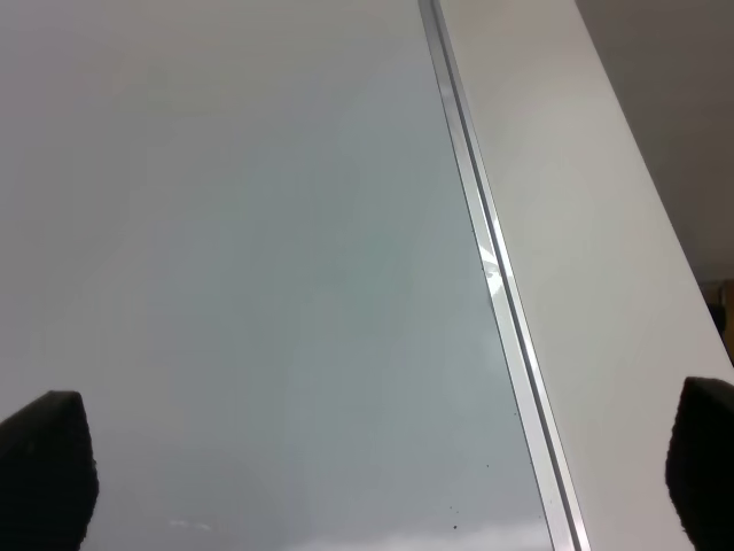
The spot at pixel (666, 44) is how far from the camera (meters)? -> The depth is 0.751 meters.
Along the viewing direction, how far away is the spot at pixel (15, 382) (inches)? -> Close to 15.3 inches.
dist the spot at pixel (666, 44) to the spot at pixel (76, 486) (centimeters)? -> Roughly 78.7 centimeters in a straight line.
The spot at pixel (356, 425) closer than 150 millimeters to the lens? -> no
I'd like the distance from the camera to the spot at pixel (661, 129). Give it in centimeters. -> About 86.5 centimeters from the camera.
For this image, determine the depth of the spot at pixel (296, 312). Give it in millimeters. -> 420 millimeters.
